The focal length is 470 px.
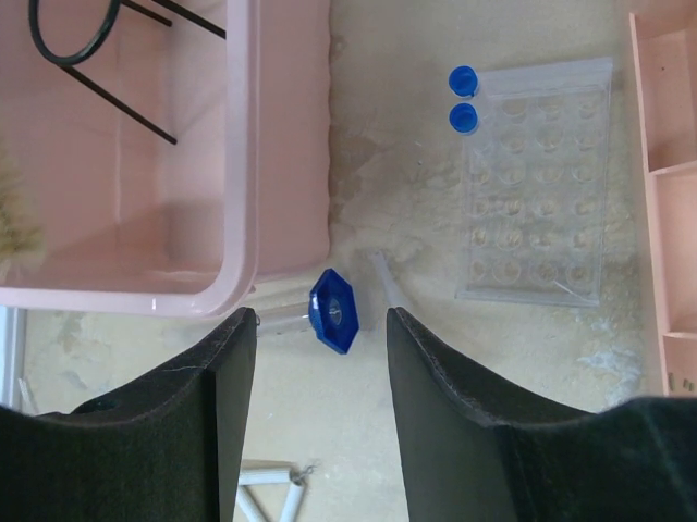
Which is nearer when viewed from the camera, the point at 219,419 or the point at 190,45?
the point at 219,419

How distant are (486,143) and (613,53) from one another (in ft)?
0.276

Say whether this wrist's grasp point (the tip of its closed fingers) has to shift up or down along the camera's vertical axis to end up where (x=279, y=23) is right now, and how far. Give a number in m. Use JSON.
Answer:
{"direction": "up", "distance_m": 0.145}

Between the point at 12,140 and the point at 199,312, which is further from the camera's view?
the point at 12,140

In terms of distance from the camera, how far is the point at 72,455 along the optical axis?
0.149ft

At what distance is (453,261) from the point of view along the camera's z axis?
31.6 cm

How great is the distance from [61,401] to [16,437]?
518 mm

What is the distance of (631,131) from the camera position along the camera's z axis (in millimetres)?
268

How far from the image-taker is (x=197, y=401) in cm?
8.0

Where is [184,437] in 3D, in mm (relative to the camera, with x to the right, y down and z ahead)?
(-26, 28, 72)

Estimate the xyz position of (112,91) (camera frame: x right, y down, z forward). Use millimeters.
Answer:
(-189, -136, 370)

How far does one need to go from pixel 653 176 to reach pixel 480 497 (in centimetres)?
23.1

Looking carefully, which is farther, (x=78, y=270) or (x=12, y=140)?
(x=78, y=270)

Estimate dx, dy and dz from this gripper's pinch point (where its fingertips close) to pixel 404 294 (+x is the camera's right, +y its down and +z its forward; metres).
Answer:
(0.047, 0.005, 0.179)

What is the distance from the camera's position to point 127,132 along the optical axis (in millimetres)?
382

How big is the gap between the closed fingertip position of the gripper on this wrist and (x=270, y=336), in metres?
0.230

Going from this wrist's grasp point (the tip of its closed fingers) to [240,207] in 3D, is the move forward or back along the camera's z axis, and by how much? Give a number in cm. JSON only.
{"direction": "forward", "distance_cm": 5.8}

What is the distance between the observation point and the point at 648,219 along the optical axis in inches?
9.48

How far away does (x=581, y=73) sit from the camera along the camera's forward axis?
0.925ft

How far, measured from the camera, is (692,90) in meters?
0.248

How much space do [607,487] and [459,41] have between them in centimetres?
32.6

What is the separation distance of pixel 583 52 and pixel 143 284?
0.296 m

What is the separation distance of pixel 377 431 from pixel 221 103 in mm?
285

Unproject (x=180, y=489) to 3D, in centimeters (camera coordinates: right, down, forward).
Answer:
(-2.6, 3.5, 7.0)

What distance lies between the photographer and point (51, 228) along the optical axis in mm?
324

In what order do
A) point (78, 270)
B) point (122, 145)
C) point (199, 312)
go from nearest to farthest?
point (199, 312) < point (78, 270) < point (122, 145)

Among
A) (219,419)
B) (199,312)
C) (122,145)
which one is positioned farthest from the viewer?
(122,145)
